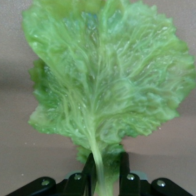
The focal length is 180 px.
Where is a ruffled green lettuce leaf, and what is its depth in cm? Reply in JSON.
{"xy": [106, 79], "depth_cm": 12.2}
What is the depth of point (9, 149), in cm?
15.8
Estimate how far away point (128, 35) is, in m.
0.119
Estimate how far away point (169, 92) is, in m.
0.132
